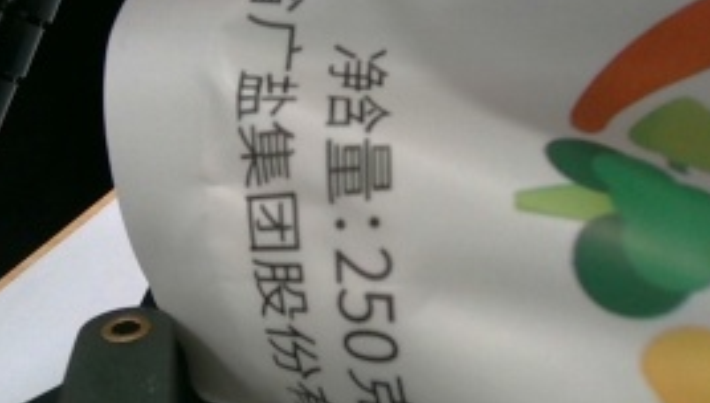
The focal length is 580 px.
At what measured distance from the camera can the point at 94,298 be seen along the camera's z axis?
334mm

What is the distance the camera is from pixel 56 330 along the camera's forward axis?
0.319 metres

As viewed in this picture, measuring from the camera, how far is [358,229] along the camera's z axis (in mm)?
66

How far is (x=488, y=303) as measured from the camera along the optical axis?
0.062m

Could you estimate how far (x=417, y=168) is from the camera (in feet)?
0.207

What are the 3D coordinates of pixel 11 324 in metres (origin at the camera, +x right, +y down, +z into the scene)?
(-0.212, 0.076, 0.335)

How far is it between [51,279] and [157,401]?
0.350 metres

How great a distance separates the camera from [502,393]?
0.203ft

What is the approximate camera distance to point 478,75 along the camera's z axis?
0.219 ft

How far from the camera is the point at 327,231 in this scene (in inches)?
2.65

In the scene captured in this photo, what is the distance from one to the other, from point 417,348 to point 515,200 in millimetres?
19

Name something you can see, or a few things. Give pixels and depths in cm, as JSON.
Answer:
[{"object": "pouch", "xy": [475, 210], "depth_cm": 6.1}]

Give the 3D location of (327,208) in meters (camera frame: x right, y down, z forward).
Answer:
(-0.003, 0.001, 0.067)

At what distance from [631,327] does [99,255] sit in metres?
0.373
